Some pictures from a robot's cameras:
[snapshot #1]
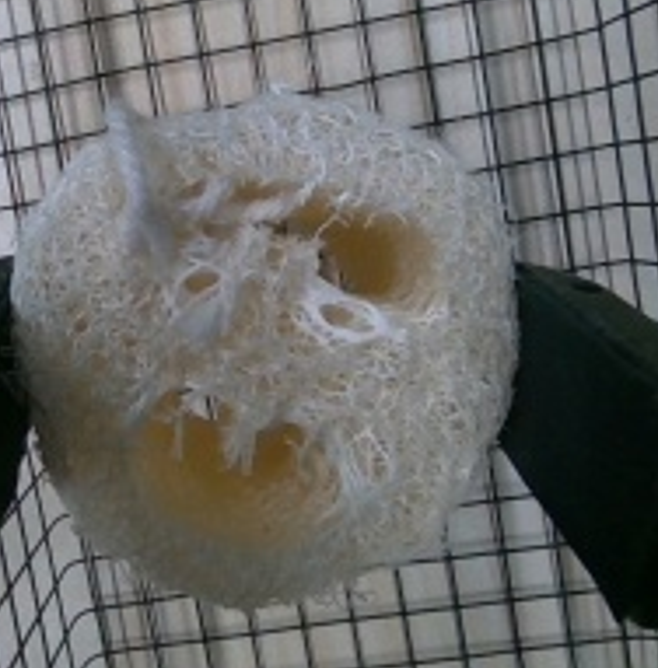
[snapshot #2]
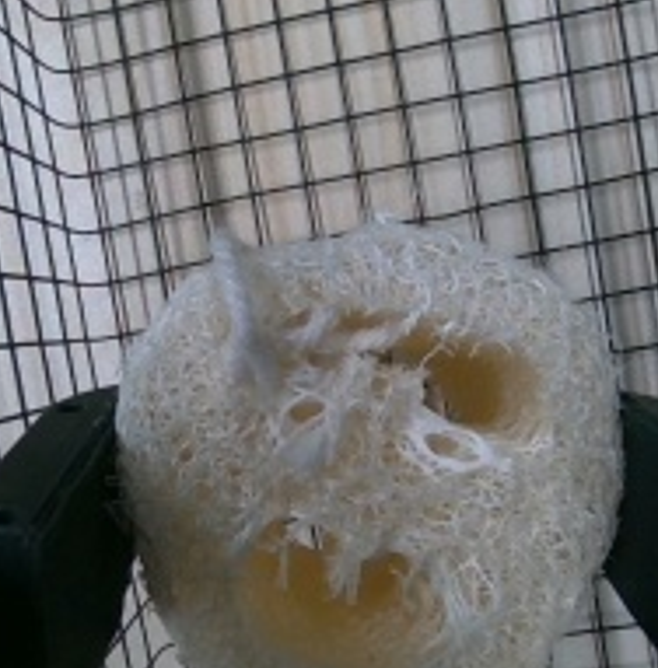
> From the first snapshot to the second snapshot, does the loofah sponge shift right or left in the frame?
Right.
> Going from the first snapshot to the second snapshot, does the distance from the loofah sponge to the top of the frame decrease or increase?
Increase.
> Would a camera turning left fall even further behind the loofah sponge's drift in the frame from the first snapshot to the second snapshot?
Yes.
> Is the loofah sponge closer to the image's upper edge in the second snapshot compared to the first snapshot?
No.
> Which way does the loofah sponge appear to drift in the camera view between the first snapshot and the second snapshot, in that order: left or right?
Right.
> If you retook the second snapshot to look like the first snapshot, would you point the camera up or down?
Down.
